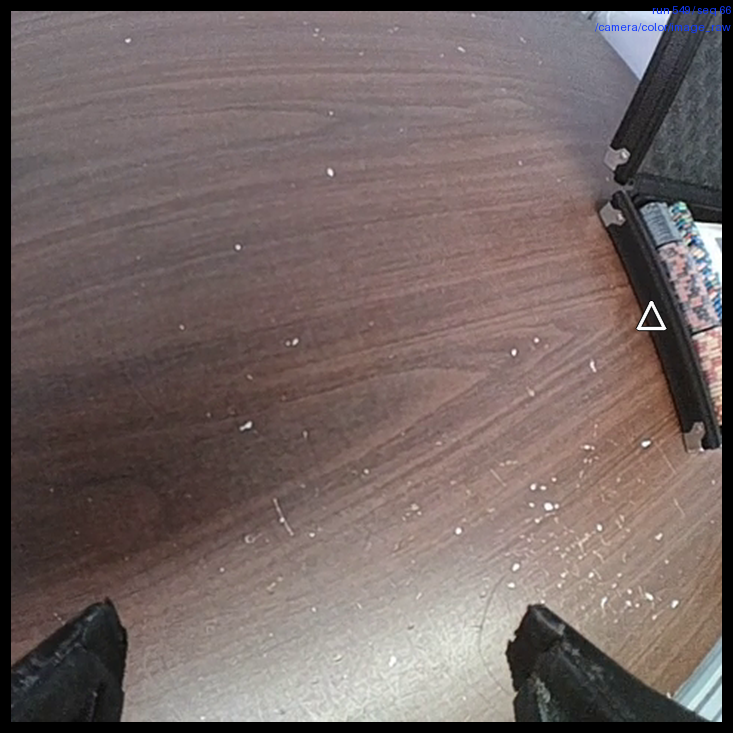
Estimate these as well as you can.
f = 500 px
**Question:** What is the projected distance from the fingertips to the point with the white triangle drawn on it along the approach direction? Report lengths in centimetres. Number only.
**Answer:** 24.2

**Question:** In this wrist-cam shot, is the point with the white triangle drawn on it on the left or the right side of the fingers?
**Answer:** right

